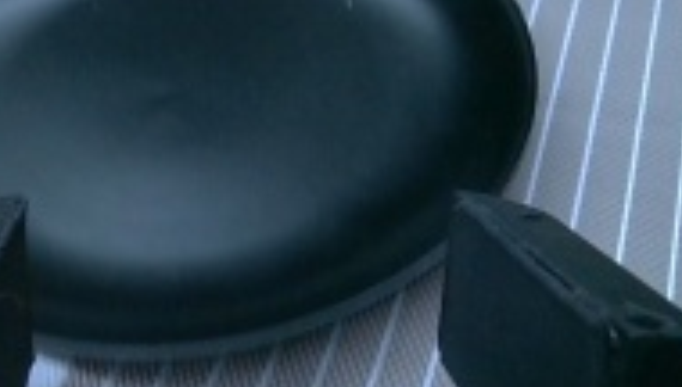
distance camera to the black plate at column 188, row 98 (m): 0.260
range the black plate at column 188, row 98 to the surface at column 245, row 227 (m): 0.059
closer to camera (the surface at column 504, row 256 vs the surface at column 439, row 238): surface at column 504, row 256
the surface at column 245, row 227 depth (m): 0.227
